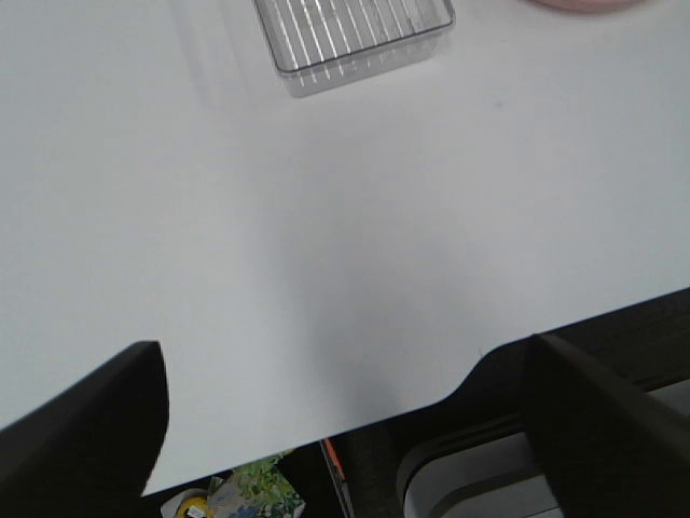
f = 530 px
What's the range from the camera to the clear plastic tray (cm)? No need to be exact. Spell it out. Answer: forty-two centimetres
